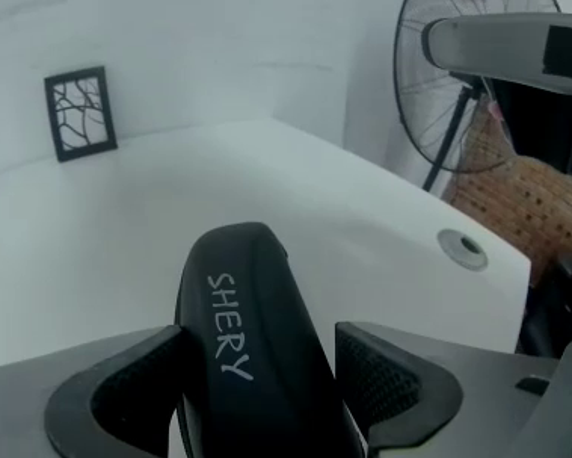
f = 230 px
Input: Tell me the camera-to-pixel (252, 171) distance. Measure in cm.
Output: Approx. 31.2cm.
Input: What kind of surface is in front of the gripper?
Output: It is a smooth white tabletop set against a white wall.
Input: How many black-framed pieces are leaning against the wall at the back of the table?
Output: There is one black-framed piece leaning against the wall.
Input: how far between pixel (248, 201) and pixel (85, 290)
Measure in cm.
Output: Approx. 18.2cm.
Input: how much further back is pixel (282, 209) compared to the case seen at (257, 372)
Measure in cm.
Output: Approx. 16.0cm.
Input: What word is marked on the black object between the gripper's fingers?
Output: The word "SHERY" is marked on it in light-coloured capital letters.
